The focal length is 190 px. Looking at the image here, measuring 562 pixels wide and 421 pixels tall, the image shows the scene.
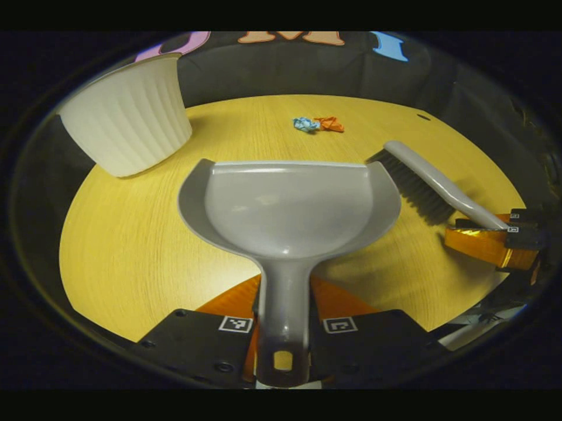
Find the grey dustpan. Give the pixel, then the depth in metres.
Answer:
(289,207), 0.191 metres

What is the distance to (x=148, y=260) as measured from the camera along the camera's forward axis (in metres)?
0.158

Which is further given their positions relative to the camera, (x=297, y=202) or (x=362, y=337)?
(x=297, y=202)

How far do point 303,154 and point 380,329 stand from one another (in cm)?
24.9

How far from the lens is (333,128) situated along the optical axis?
0.309 m

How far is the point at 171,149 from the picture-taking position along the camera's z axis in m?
0.256

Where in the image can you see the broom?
(429, 184)

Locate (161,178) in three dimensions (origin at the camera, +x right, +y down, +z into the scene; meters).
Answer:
(-0.181, -0.056, 0.239)

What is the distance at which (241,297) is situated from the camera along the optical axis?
0.103 metres

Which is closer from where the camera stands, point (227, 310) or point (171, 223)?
point (227, 310)

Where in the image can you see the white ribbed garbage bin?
(126, 119)

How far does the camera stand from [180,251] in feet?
0.545

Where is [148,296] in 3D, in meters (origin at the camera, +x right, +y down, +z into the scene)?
(-0.133, 0.096, 0.132)

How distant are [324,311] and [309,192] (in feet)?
0.460

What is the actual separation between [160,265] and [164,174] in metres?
0.164

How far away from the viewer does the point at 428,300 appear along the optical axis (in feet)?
0.391

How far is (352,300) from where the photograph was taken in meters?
0.096

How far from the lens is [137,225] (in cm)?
18.6

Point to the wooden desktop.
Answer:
(126,245)

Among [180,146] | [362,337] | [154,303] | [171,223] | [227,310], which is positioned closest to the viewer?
[362,337]

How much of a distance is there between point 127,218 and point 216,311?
0.697 ft
